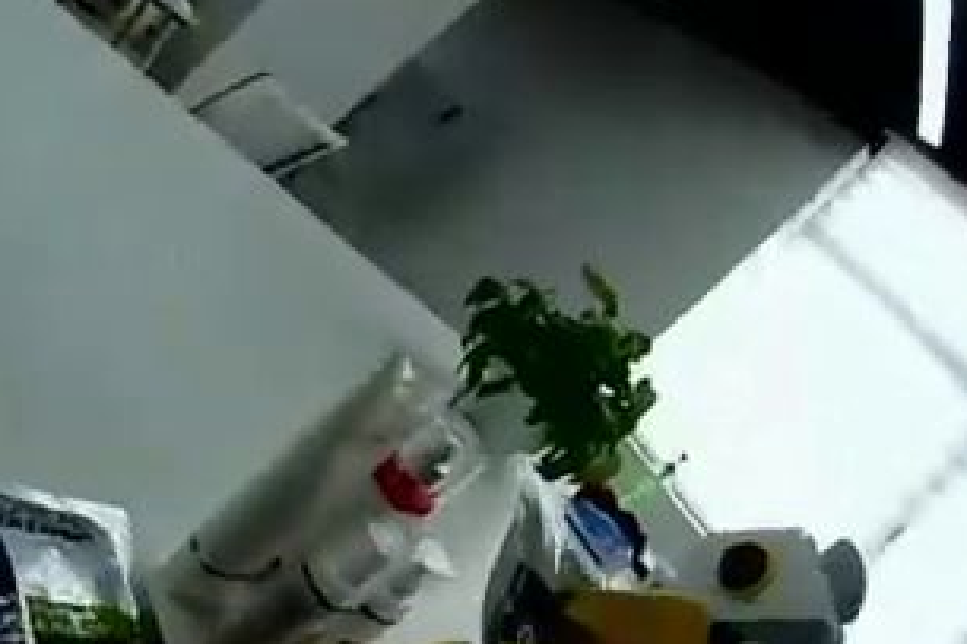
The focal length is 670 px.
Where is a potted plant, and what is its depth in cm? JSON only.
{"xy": [556, 391], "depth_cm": 104.2}
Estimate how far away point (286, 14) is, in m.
2.583
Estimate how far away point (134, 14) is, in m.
2.705
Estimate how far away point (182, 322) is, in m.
0.547
